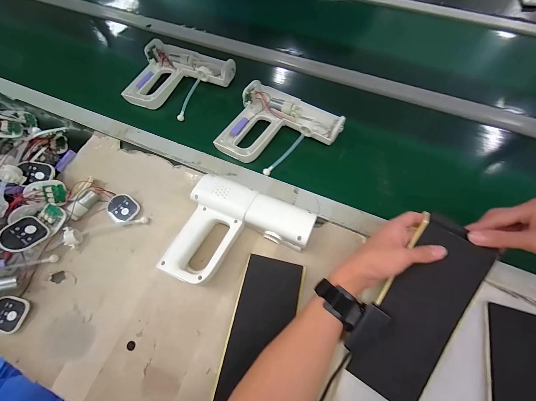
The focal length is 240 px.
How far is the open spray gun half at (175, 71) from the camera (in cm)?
56.9
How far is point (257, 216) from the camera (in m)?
0.36
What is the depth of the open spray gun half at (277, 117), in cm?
49.0
